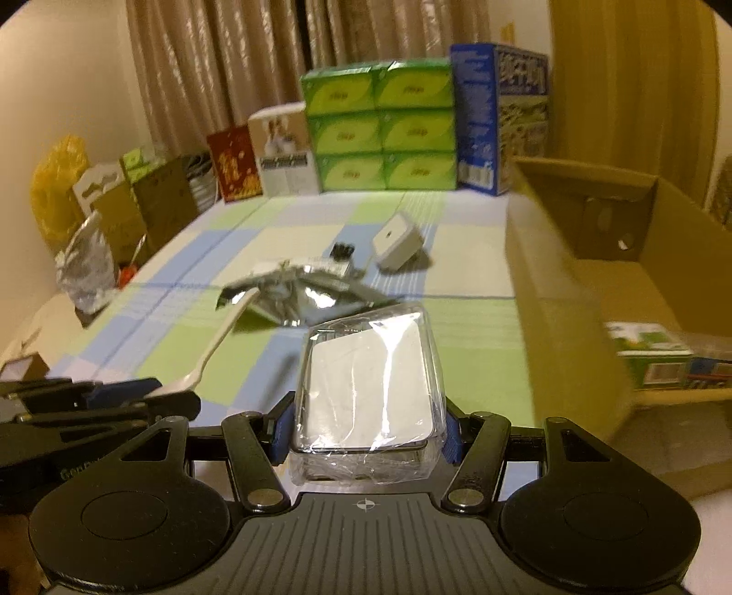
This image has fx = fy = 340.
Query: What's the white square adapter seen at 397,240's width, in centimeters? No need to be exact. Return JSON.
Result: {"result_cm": 6}
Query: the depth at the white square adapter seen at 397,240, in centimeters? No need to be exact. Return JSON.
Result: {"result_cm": 38}
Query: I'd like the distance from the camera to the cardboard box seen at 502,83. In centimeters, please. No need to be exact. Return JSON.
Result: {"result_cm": 43}
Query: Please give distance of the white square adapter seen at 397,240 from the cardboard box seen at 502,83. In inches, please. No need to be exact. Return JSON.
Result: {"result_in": 14}
